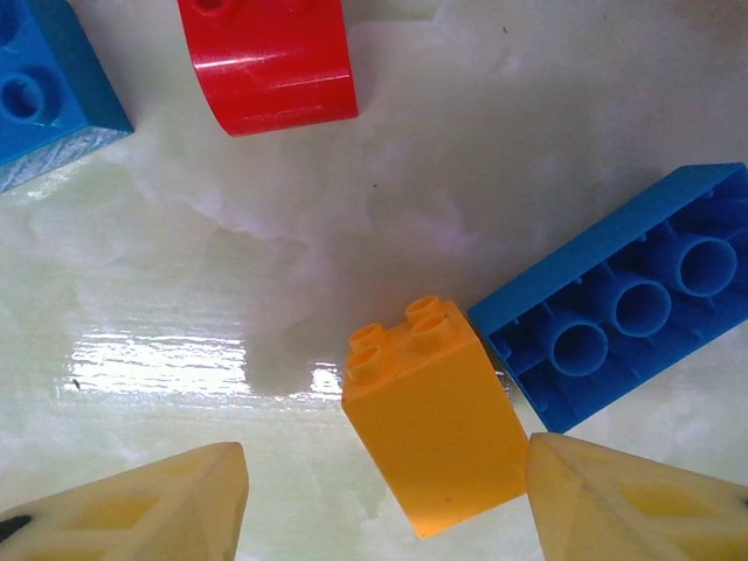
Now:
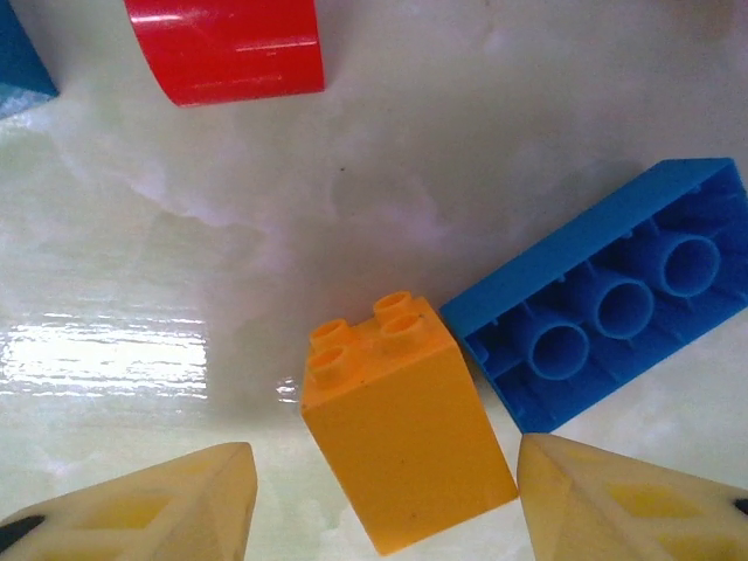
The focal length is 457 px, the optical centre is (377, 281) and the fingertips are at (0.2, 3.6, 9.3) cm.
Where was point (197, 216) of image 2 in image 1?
[248, 231]
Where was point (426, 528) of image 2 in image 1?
[460, 512]
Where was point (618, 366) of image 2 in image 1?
[639, 363]
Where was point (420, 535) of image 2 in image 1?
[455, 519]
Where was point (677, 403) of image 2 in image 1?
[710, 402]
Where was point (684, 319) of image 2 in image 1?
[704, 318]
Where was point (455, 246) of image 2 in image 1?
[481, 253]
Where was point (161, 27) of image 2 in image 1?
[219, 71]
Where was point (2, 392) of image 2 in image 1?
[86, 386]
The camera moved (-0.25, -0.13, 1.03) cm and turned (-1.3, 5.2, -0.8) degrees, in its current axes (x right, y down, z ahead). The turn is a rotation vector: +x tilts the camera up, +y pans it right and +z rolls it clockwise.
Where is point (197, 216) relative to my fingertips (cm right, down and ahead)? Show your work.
Match in image 1: (248, 231)
Lens distortion: small
Corrected for the turn = (248, 231) rotated by (1.3, -5.2, 0.8) degrees = (202, 217)
Disparity in x = 202 − 197 = 5 px, too small to triangulate
Depth ≈ 10.3 cm
Right of the camera = (x − centre x) × depth / focal length = (197 − 377) × 10.3 / 457 = -4.1 cm
Down from the camera = (y − centre y) × depth / focal length = (216 − 281) × 10.3 / 457 = -1.5 cm
From the fingertips = (right, down, depth) − fingertips = (-4.1, -1.5, 10.3) − (0.2, 3.6, 9.3) = (-4.3, -5.1, 1.0) cm
Between the fingers? no
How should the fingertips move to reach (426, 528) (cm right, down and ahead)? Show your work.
Match in image 1: (460, 512)
Lens distortion: small
Corrected for the turn = (460, 512) rotated by (1.3, -5.2, 0.8) degrees = (414, 497)
Disparity in y = 497 − 528 = -31 px
Pixels from centre = 497 − 281 = 216 px
Depth = (focal length × move down − pixels from centre × move ahead) / disparity = (457 × (-0.13) − 216 × 1.03) / (-31) = (-59.41 − 222.48) / (-31) = -281.89 / (-31) = 9.1 cm
Right of the camera = (x − centre x) × depth / focal length = (426 − 377) × 9.1 / 457 = 1.0 cm
Down from the camera = (y − centre y) × depth / focal length = (528 − 281) × 9.1 / 457 = 4.9 cm
From the fingertips = (right, down, depth) − fingertips = (1.0, 4.9, 9.1) − (0.2, 3.6, 9.3) = (0.8, 1.3, -0.2) cm
Between the fingers? maybe
